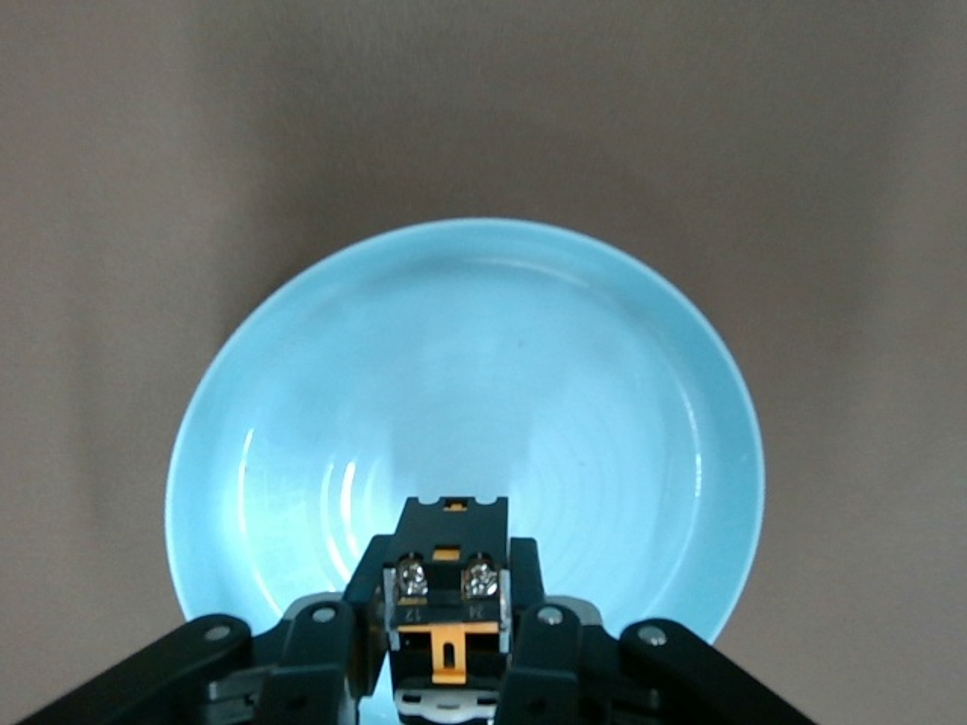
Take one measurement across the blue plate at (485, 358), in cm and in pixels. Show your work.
Physical size ≈ 17.4 cm
Opposite edges: (185, 421), (757, 432)
Size in pixels = √((757 - 185)² + (432 - 421)²) = 572 px
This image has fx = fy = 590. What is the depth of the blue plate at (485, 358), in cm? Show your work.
Depth = focal length · physical size / size in pixels = 590 · 17.4 / 572 = 17.9 cm
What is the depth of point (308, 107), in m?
0.170
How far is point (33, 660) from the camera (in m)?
0.190
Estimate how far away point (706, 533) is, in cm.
20.4
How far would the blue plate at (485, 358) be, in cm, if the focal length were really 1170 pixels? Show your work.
Depth = focal length · physical size / size in pixels = 1170 · 17.4 / 572 = 35.6 cm
